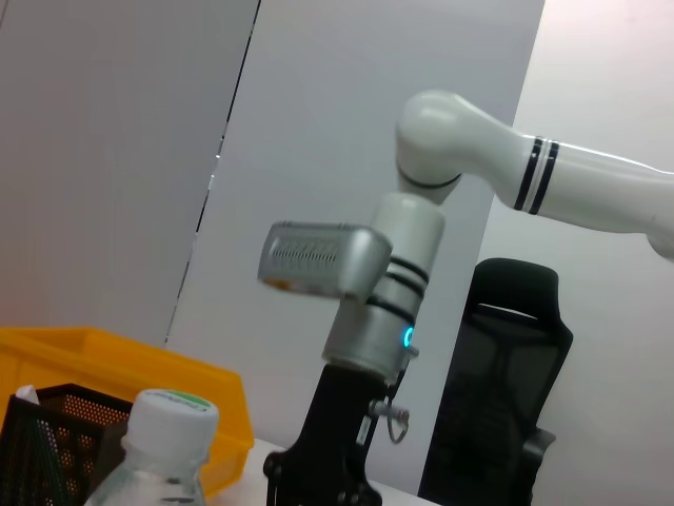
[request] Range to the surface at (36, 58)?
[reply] Estimated at 0.603 m.
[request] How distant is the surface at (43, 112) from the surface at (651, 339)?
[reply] Just about 2.416 m.
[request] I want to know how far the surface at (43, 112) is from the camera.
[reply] 0.627 m from the camera.
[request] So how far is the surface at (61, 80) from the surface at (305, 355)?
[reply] Around 0.472 m.
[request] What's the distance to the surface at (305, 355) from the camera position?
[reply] Around 0.904 m.
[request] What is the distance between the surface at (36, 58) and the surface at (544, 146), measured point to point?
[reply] Somewhere around 0.462 m.
